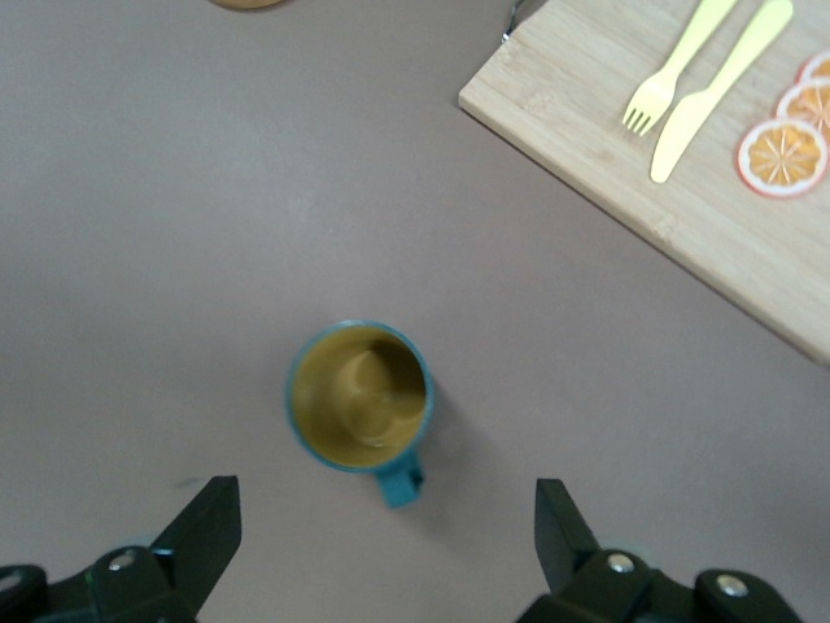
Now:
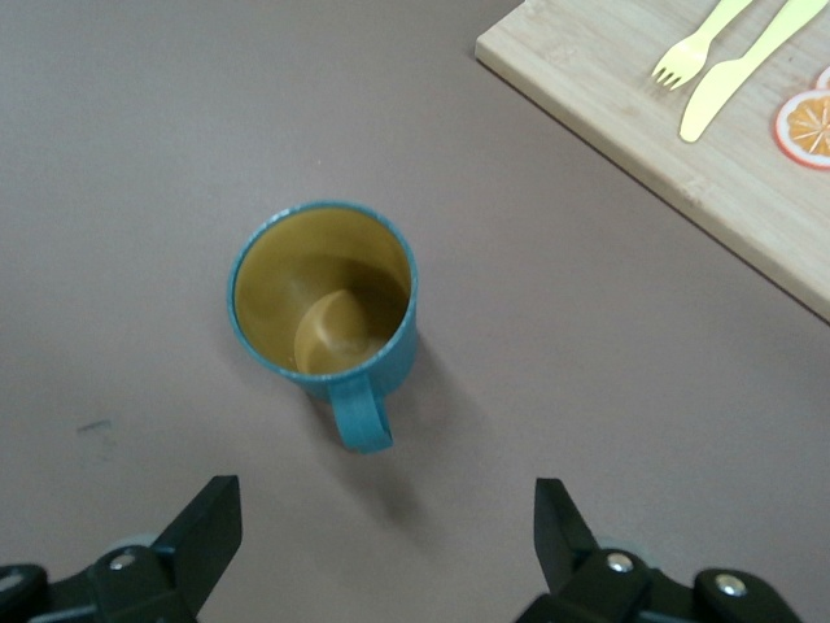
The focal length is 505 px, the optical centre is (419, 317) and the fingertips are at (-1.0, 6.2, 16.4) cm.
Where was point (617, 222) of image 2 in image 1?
[599, 261]
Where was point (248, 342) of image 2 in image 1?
[306, 440]
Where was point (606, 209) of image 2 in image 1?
[589, 250]
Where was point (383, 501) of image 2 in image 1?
[419, 520]
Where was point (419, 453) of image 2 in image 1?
[445, 480]
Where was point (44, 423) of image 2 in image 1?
[148, 483]
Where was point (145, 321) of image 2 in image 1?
[211, 395]
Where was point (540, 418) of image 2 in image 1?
[543, 441]
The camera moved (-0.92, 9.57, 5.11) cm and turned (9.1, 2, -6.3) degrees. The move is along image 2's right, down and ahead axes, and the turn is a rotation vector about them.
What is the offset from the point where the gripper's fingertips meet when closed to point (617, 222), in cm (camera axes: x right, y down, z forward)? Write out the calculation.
Match in image 1: (599, 261)
Lens distortion: small
With the camera's turn undone = (599, 261) rotated by (-9.1, -2, 6.3) degrees = (580, 360)
Disparity in y = 360 - 222 = 138 px
Pixels from centre = 360 - 317 = 43 px
Depth = (focal length * move down - pixels from centre * move ahead) / disparity = (505 * 9.57 - 43 * 5.11) / 138 = (4832.85 - 219.73) / 138 = 4613.12 / 138 = 33.4 cm
Right of the camera: about 13.3 cm
Down from the camera: about -6.3 cm
Offset = (right, down, depth) - fingertips = (13.3, -6.3, 33.4) - (-1.0, 6.2, 16.4) = (14.3, -12.5, 17.0) cm
Would closing now pinch that exact spot? no
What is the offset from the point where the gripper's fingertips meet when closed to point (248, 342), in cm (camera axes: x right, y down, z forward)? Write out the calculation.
Match in image 1: (306, 440)
Lens distortion: small
With the camera's turn undone = (306, 440) rotated by (-9.1, -2, 6.3) degrees = (263, 515)
Disparity in y = 515 - 342 = 173 px
Pixels from centre = 515 - 317 = 198 px
Depth = (focal length * move down - pixels from centre * move ahead) / disparity = (505 * 9.57 - 198 * 5.11) / 173 = (4832.85 - 1011.78) / 173 = 3821.07 / 173 = 22.1 cm
Right of the camera = (x - centre x) * depth / focal length = (248 - 419) * 22.1 / 505 = -7.5 cm
Down from the camera = (y - centre y) * depth / focal length = (342 - 317) * 22.1 / 505 = 1.1 cm
Offset = (right, down, depth) - fingertips = (-7.5, 1.1, 22.1) - (-1.0, 6.2, 16.4) = (-6.5, -5.1, 5.7) cm
Would closing now pinch that exact spot? no
